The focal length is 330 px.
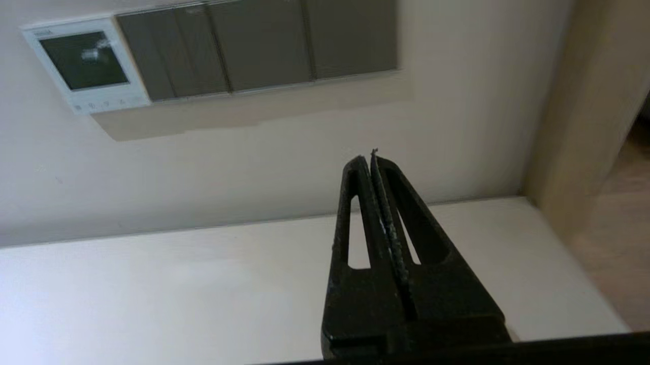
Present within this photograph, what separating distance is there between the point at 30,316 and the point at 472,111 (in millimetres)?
534

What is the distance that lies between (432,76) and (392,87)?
0.138 ft

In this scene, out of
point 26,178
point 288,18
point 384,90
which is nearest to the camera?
point 288,18

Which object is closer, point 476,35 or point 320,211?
point 476,35

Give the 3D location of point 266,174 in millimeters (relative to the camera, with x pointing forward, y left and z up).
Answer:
(416, 77, 12)

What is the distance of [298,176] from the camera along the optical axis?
0.417 metres

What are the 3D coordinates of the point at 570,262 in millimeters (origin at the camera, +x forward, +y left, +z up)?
(349, -261, -85)

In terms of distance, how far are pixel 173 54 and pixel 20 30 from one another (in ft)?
0.483

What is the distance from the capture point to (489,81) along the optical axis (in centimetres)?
34.4

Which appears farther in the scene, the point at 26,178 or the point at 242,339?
the point at 26,178

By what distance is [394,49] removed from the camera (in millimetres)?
310

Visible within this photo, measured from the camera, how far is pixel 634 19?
0.888ft

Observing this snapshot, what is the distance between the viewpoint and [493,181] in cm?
42.5

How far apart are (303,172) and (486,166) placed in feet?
0.758

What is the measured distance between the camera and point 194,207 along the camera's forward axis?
0.450 metres

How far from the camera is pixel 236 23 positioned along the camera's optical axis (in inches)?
11.63

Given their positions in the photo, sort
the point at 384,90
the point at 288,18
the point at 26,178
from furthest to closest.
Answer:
the point at 26,178 → the point at 384,90 → the point at 288,18

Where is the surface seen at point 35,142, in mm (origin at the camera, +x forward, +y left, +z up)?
(387, 348, 49)

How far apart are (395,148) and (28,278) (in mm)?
474

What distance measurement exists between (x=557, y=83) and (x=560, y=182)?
11.1 cm

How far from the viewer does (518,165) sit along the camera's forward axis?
41.0 cm

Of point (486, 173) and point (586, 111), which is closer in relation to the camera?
point (586, 111)

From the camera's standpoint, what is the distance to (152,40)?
1.004ft
